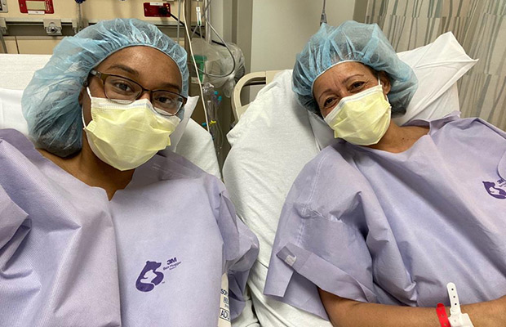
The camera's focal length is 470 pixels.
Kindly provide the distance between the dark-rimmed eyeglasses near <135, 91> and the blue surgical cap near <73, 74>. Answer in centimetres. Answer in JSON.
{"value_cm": 10.4}
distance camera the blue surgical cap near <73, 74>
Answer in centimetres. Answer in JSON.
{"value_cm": 72.4}
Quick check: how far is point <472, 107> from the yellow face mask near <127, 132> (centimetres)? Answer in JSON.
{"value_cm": 76.6}
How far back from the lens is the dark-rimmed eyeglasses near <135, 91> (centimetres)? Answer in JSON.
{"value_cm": 71.4}
